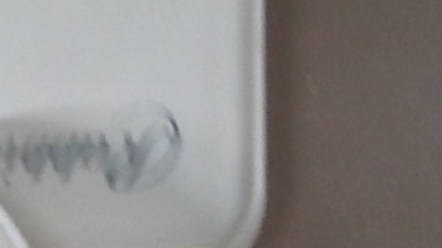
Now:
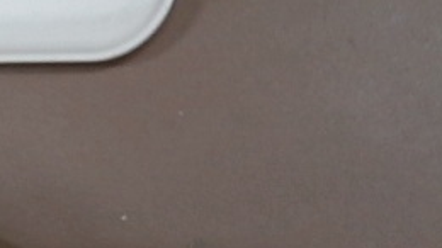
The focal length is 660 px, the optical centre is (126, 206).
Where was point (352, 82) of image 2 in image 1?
out of view
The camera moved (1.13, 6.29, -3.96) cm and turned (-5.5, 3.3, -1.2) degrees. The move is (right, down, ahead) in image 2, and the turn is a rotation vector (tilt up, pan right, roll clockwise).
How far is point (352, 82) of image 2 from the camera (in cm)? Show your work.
Match in image 1: out of view, so can't triangulate
Depth by eye ≈ 24.3 cm
